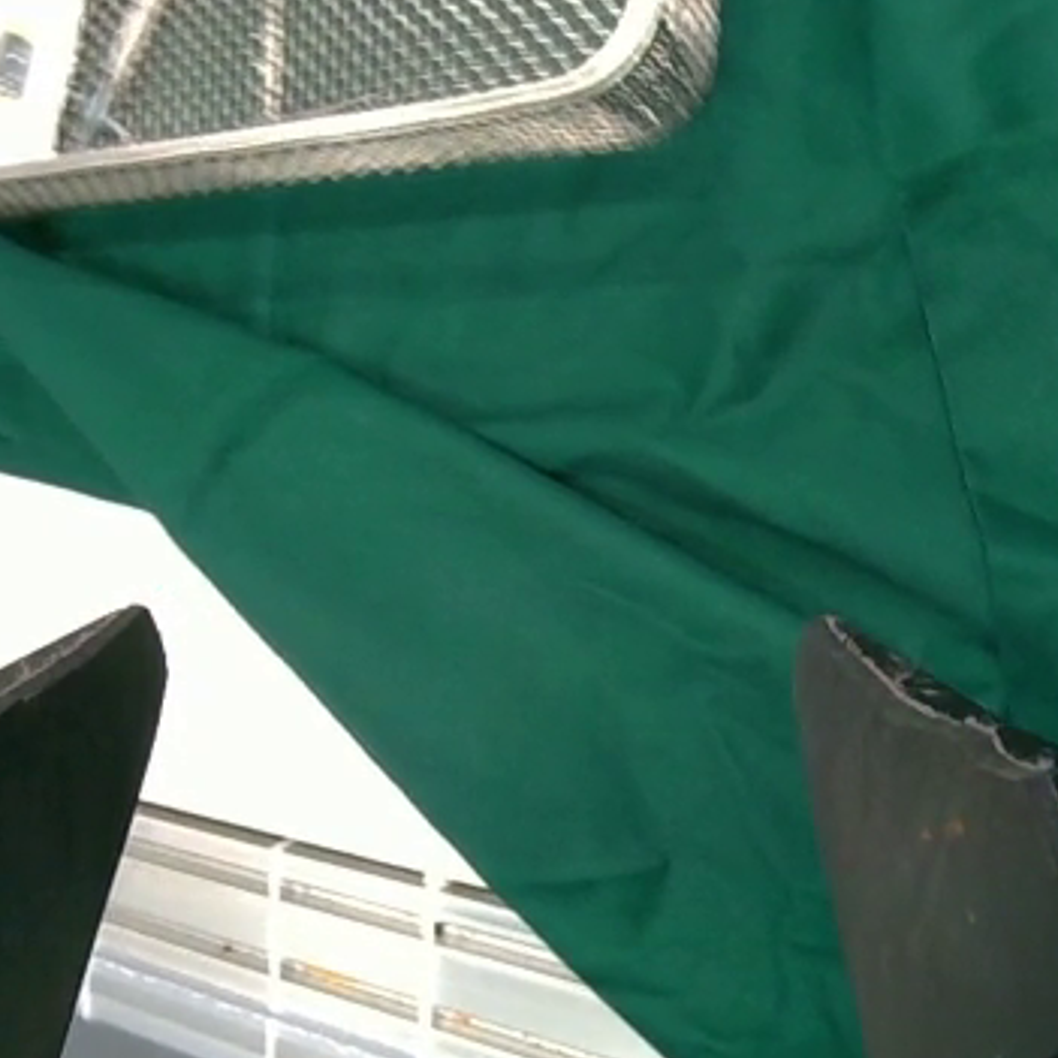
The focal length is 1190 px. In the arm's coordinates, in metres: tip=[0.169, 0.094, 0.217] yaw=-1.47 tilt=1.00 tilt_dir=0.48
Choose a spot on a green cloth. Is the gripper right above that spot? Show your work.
Green cloth: at (1029, 336)
Going straight down, the gripper lands at: (868, 573)
Error right in the picture ≈ 0.042 m
Error up in the picture ≈ 0.063 m
Picture right, in the arm's axes = (cos(yaw), sin(yaw)) = (cos(-1.47), sin(-1.47)) = (0.101, -0.995)
Picture up, in the arm's axes = (-sin(yaw), cos(yaw)) = (0.995, 0.101)
Move = error right × picture right + error up × picture up = 0.042 × (0.101, -0.995) + 0.063 × (0.995, 0.101) = (0.067, -0.035) m
New position = tip + move = (0.169, 0.094) + (0.067, -0.035) = (0.236, 0.059) m
Distance to move = √(0.067² + (-0.035)²) = 0.076 m
Lined up (within 0.02 m)? 0.076 ≥ 0.02, so no
